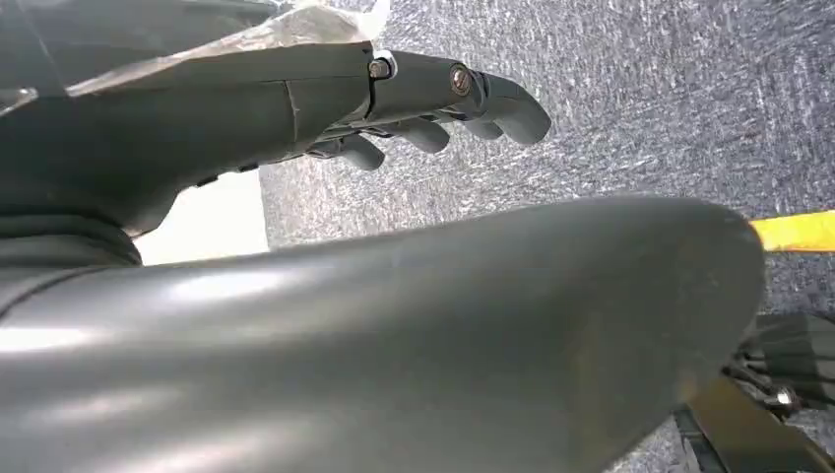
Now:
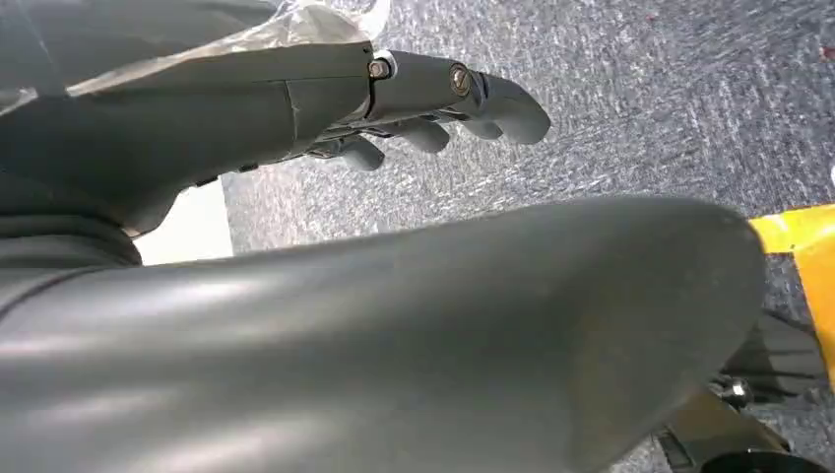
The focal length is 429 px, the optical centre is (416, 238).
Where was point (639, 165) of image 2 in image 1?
[691, 146]
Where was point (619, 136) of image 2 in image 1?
[672, 114]
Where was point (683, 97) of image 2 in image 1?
[750, 73]
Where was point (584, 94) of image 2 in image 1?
[637, 65]
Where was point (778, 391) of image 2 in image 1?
[821, 398]
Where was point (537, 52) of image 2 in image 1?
[588, 17]
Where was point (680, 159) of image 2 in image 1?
[739, 142]
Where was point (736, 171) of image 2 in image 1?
[802, 159]
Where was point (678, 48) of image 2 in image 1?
[752, 17]
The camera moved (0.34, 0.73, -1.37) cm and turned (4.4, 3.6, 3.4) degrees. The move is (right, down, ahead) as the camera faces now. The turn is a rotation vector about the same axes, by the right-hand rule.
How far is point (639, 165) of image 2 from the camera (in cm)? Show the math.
Match in image 1: (691, 146)
Lens distortion: small
With the camera's turn undone = (691, 146) rotated by (-4.4, -3.6, -3.4) degrees = (646, 168)
Shift in x = 646 - 639 = 7 px, too small to triangulate
Depth by eye ≈ 58.7 cm
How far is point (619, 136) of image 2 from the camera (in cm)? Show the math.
Match in image 1: (672, 114)
Lens distortion: small
With the camera's turn undone = (672, 114) rotated by (-4.4, -3.6, -3.4) degrees = (626, 139)
Shift in x = 626 - 619 = 7 px, too small to triangulate
Depth by eye ≈ 60.4 cm
